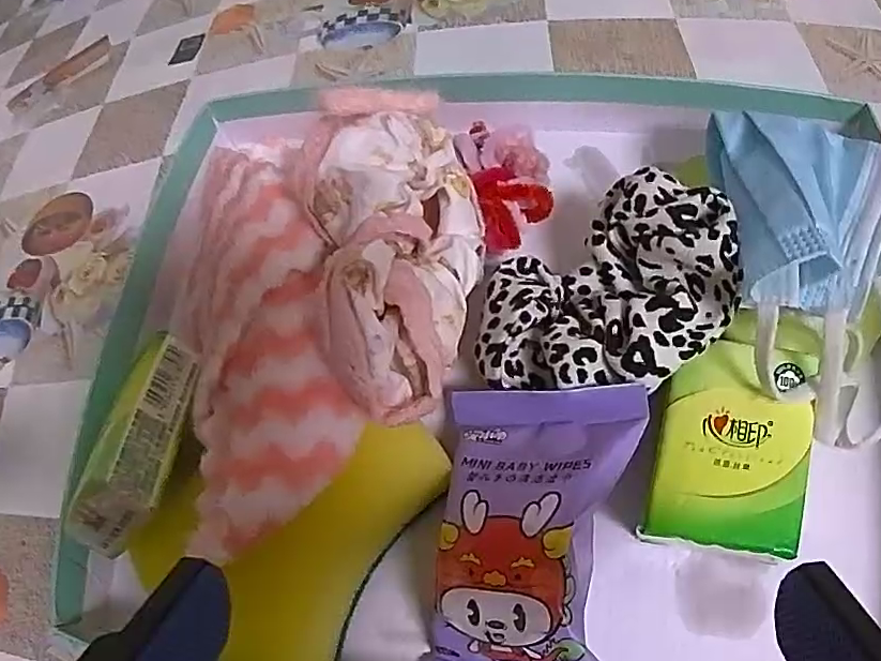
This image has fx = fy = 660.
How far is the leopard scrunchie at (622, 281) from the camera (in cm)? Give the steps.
Real size: about 8.9 cm
Opposite edges: (488, 386), (735, 215)
Apparent size = sqrt((735 - 488)^2 + (386 - 215)^2) = 300 px
Distance = focal length * real size / apparent size = 660 * 8.9 / 300 = 19.6 cm
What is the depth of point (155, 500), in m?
0.166
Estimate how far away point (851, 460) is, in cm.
19.7
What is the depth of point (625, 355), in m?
0.177
